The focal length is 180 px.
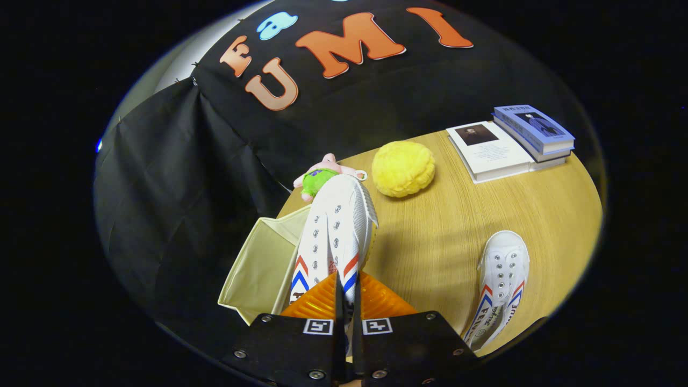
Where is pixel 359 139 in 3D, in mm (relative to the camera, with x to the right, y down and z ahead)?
(49, -326, 775)

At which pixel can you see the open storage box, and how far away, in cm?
(258, 269), 32.1 cm

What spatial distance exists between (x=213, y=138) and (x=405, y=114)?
1.07m

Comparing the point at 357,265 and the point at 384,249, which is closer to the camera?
the point at 357,265

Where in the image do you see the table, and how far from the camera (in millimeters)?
(430, 236), 310 millimeters

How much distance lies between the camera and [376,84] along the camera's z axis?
0.53 meters

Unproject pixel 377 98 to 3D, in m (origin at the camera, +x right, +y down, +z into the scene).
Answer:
(0.113, -0.468, 0.584)

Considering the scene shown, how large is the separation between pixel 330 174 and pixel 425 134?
1.319 feet

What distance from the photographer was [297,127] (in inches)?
31.64

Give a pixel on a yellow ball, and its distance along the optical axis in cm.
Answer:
[403, 167], 35.2 cm

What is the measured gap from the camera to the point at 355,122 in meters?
0.71

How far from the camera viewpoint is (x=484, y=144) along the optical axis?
1.141ft

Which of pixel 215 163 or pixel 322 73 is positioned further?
pixel 215 163

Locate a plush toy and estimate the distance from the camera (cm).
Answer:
[317, 177], 53.6 cm

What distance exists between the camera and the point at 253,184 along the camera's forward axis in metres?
0.98

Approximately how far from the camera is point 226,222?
0.81m

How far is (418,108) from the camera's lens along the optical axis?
56.7cm

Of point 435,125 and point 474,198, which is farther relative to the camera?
point 435,125

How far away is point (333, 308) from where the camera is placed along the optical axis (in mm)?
86

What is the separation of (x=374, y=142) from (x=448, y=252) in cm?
64.6

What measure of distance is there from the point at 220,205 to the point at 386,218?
89.6 centimetres
